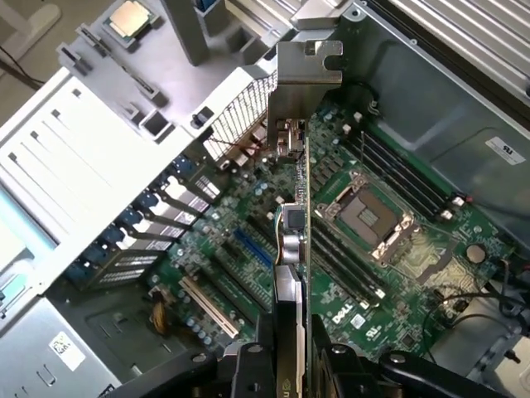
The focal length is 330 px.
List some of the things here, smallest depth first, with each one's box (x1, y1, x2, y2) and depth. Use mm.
1. green motherboard: [153, 104, 513, 358]; 367 mm
2. cpu processor: [103, 0, 158, 47]; 426 mm

